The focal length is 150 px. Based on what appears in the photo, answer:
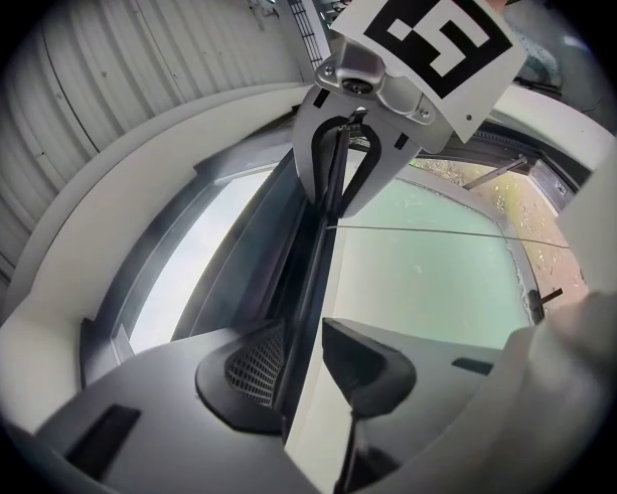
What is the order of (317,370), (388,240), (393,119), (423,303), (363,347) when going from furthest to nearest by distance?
(388,240) → (423,303) → (317,370) → (393,119) → (363,347)

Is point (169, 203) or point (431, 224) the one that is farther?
point (169, 203)

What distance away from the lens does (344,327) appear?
3.25 inches

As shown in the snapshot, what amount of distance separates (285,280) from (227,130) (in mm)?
1196

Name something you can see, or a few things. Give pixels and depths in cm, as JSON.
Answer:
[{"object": "dark blind rail", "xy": [316, 242], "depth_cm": 13.3}]

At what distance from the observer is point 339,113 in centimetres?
8.9

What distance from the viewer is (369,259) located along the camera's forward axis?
0.272 meters

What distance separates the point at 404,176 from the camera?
0.439 metres

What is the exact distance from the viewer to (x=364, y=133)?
99mm

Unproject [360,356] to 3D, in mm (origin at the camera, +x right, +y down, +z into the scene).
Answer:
(25, 51, 60)

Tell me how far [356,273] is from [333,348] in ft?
0.601

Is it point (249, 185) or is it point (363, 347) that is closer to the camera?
point (363, 347)

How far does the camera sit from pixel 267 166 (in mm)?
583

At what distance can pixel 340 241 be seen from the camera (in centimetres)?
28.4

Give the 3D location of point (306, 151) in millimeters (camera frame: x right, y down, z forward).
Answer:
(-1, -83, 119)

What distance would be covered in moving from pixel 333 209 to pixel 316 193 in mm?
25

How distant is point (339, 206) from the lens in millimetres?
151

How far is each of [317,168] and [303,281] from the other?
99 millimetres
